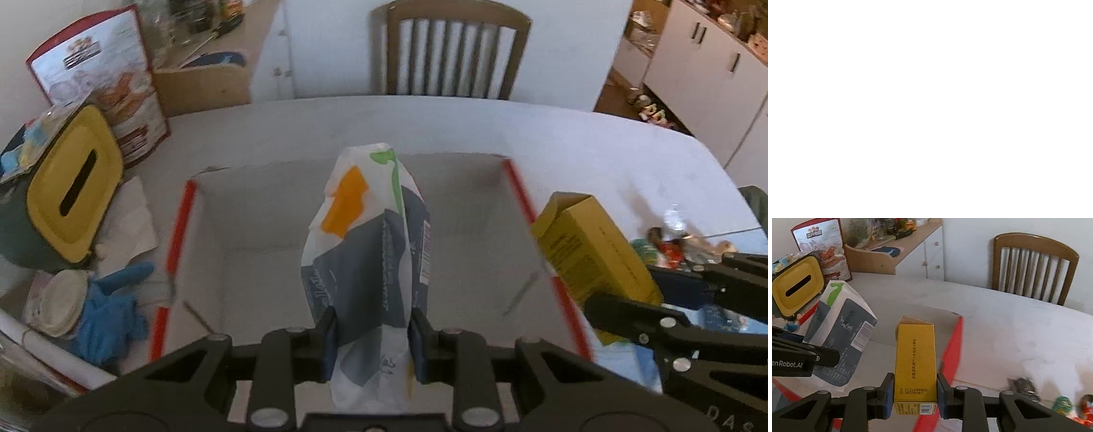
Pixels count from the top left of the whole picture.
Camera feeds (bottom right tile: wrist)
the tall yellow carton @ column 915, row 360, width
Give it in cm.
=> 2.7 cm
